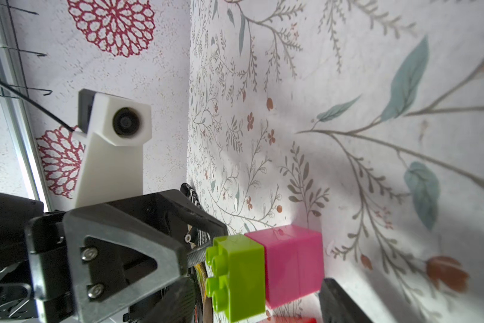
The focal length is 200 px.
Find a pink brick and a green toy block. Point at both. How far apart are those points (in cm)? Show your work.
Pink brick: at (293, 244), depth ≈ 11.3 cm
Green toy block: at (235, 255), depth ≈ 9.9 cm
Gap in the image plane ≈ 3.1 cm
Depth gap = 11.3 - 9.9 = 1.4 cm
Total distance = sqrt(gap in the image plane^2 + depth gap^2) = sqrt(3.1^2 + 1.4^2) = 3.4 cm
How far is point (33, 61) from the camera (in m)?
0.444
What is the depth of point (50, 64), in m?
0.458
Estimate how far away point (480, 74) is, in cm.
6.1
